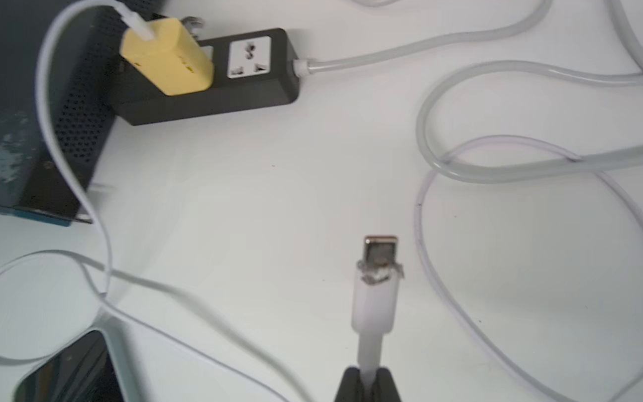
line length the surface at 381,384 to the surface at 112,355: 23.1 centimeters.
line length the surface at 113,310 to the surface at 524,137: 32.4 centimeters.
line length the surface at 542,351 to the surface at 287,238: 18.0 centimeters.
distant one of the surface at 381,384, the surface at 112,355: The surface at 112,355.
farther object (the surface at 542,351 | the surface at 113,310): The surface at 113,310.
